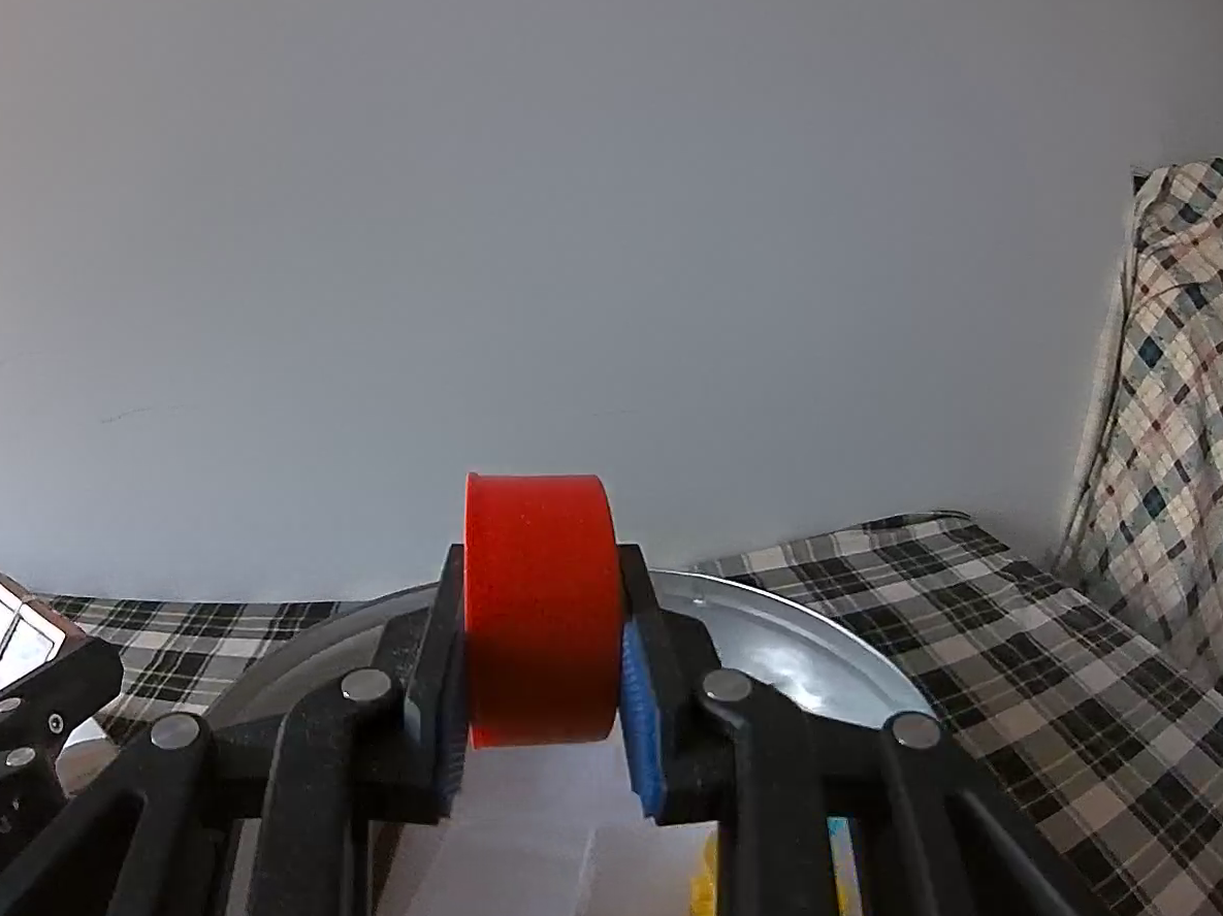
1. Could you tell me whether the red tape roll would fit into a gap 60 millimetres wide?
Yes
